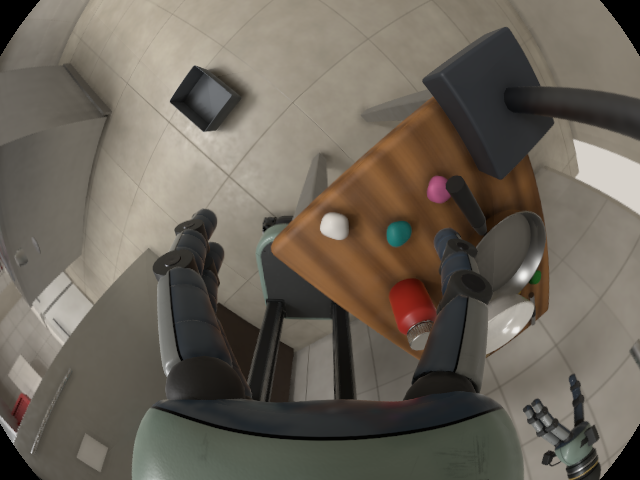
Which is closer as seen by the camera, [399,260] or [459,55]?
[459,55]

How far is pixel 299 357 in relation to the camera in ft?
5.694

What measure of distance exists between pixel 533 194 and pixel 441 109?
0.740 feet

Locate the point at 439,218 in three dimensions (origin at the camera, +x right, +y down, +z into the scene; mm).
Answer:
(160, -29, 268)

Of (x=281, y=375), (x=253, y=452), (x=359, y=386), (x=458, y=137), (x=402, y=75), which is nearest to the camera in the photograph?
(x=253, y=452)

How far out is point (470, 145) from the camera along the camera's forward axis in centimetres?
20.2

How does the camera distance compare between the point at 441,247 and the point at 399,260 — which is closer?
the point at 441,247

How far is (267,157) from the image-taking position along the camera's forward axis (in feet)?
3.401

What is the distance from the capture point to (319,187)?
498 millimetres

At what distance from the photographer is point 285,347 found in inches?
68.58

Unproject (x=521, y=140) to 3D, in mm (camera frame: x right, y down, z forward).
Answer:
(231, -114, 162)

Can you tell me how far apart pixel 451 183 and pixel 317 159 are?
0.695m

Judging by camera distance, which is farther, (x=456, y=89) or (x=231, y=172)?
(x=231, y=172)

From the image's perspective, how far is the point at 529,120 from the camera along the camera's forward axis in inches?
5.82

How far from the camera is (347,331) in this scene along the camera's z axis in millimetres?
970

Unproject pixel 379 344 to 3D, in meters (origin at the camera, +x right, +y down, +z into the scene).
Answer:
(0.373, 0.655, 1.255)

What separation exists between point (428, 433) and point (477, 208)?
24.6cm

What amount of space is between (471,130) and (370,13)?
1085mm

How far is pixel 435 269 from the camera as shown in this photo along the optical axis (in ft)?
1.014

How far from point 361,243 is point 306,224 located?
76 mm

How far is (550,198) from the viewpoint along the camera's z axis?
80.6 centimetres

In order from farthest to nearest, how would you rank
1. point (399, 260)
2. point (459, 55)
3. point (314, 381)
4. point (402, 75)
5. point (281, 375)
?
point (281, 375) > point (314, 381) > point (402, 75) > point (399, 260) > point (459, 55)

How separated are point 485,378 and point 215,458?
111.5cm
